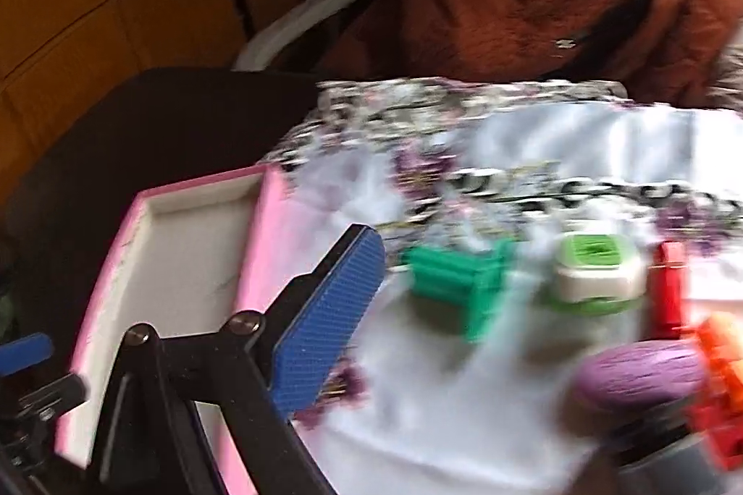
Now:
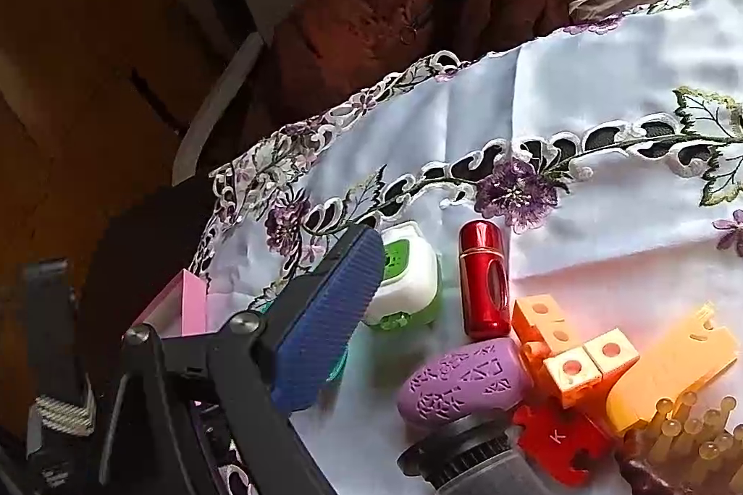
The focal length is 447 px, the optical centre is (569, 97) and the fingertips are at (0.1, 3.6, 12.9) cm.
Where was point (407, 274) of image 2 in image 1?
[621, 266]
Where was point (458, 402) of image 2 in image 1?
[651, 387]
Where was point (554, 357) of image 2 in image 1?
[739, 361]
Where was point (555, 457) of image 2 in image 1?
[720, 443]
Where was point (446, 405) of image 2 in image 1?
[638, 387]
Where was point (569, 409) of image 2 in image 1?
[740, 405]
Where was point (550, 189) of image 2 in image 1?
[722, 236]
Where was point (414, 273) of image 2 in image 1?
[632, 266]
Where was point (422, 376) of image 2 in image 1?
[613, 359]
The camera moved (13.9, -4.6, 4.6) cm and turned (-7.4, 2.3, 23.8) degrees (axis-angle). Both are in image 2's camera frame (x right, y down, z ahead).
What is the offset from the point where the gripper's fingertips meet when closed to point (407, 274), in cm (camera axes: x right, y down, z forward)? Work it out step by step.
Same point in image 1: (621, 266)
Lens distortion: too large to triangulate
Depth by eye ~ 21.1 cm
Right of the camera ~ -8.5 cm
Down from the camera ~ 9.3 cm
From the fingertips = (right, down, depth) - fingertips = (-8.5, 9.3, 21.1) - (0.1, 3.6, 12.9) = (-8.6, 5.7, 8.2) cm
Between the fingers? no
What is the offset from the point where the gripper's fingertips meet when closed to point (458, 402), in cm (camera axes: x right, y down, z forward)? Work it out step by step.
Same point in image 1: (651, 387)
Lens distortion: too large to triangulate
Depth by eye ~ 17.1 cm
Right of the camera ~ -5.2 cm
Down from the camera ~ 14.5 cm
From the fingertips = (right, down, depth) - fingertips = (-5.2, 14.5, 17.1) - (0.1, 3.6, 12.9) = (-5.3, 10.9, 4.2) cm
Between the fingers? no
